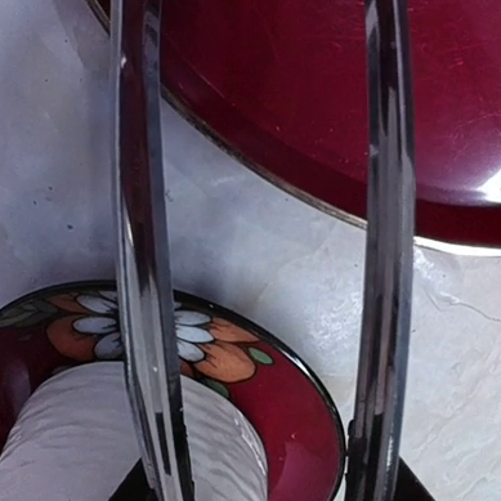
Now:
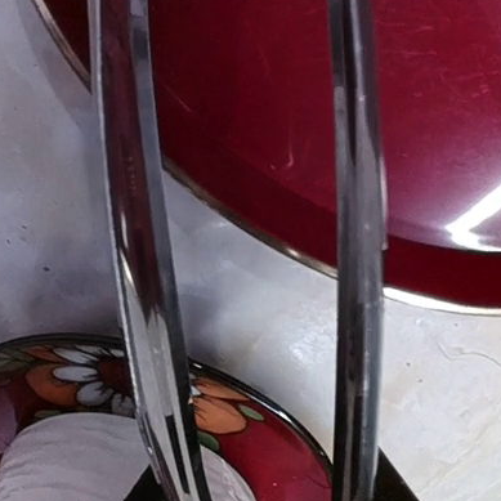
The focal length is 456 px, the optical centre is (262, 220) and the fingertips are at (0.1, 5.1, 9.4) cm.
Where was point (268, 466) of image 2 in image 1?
[276, 412]
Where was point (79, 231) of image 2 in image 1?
[101, 190]
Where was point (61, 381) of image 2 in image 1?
[80, 334]
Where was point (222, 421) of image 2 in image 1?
[232, 368]
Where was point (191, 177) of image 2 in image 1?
[213, 128]
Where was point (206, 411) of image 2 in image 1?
[217, 358]
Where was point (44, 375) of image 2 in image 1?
[65, 328]
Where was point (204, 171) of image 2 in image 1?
[223, 126]
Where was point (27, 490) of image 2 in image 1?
[40, 449]
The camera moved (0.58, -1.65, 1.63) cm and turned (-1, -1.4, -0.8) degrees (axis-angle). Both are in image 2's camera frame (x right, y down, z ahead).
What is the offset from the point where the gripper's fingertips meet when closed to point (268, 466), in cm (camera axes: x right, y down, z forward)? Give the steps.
Match in image 1: (276, 412)
Lens distortion: too large to triangulate
Depth by eye: about 14.2 cm
Right of the camera: about 0.2 cm
Down from the camera: about 8.5 cm
From the fingertips = (right, down, depth) - fingertips = (0.2, 8.5, 14.2) - (0.1, 5.1, 9.4) = (0.1, 3.4, 4.8) cm
Between the fingers? no
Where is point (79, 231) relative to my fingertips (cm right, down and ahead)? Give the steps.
Match in image 1: (101, 190)
Lens distortion: large, but it has little effect on this depth
With the camera's turn undone = (101, 190) rotated by (1, 1.4, 0.8) degrees = (114, 180)
Parallax in y = 180 - 231 = -51 px
Pixels from centre = 180 - 220 = -40 px
Depth = (focal length * move down - pixels from centre * move ahead) / parallax = (456 * (-1.65) - (-40) * 1.63) / (-51) = (-752.4 - (-65.2)) / (-51) = -687.2 / (-51) = 13.5 cm
Right of the camera: about -5.7 cm
Down from the camera: about 0.3 cm
From the fingertips = (right, down, depth) - fingertips = (-5.7, 0.3, 13.5) - (0.1, 5.1, 9.4) = (-5.8, -4.8, 4.1) cm
Between the fingers? no
